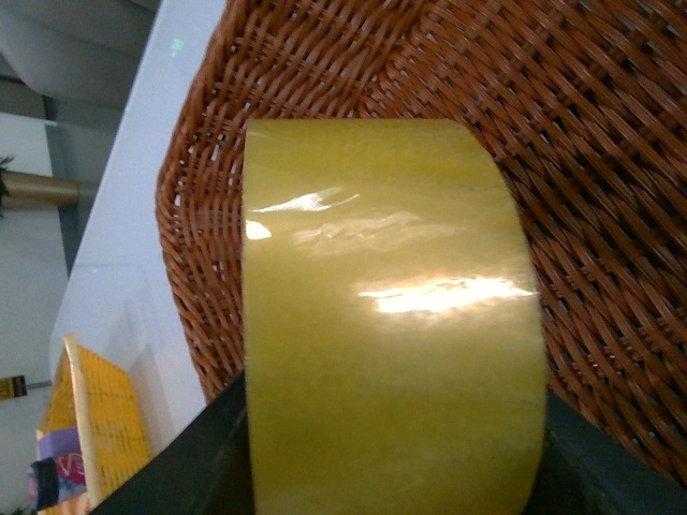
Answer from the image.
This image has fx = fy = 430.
Q1. Find the tape. Give the pixel, then the depth in cm.
A1. (393,322), 6.5 cm

Q2. Tell which is farther away: the point at (559,498) or the point at (576,128).
A2. The point at (576,128).

Q3. Give the depth of the point at (265,352) relative to the camera. Use cm.
A3. Around 6.4 cm.

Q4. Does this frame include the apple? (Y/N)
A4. N.

